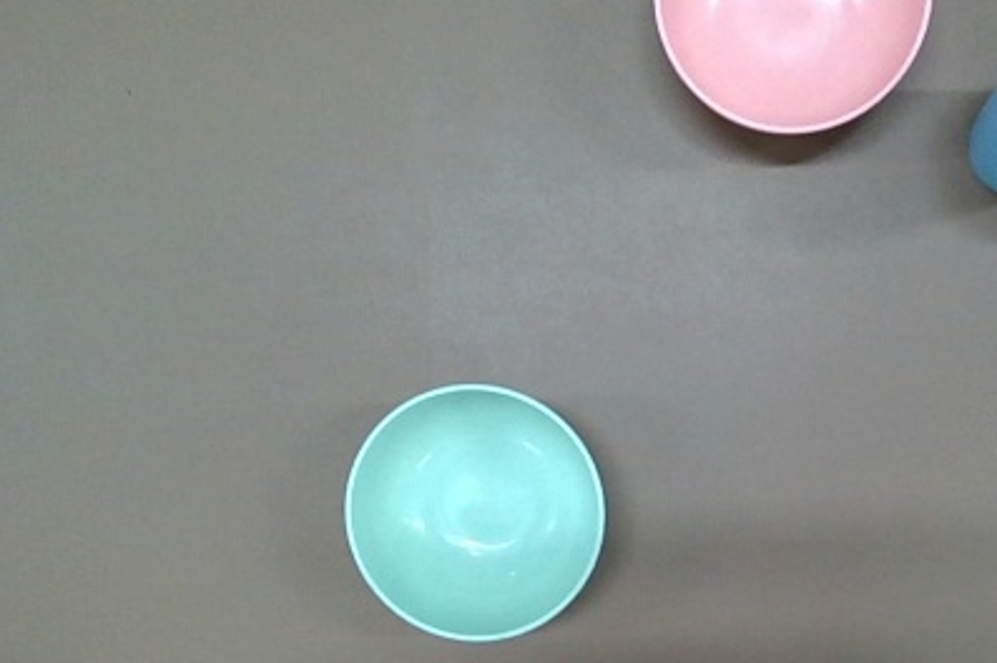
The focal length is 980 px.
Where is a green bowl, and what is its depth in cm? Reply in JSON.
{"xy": [473, 508], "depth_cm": 55.1}
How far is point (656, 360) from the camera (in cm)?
54.6
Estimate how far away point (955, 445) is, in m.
0.546
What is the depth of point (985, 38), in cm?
52.1
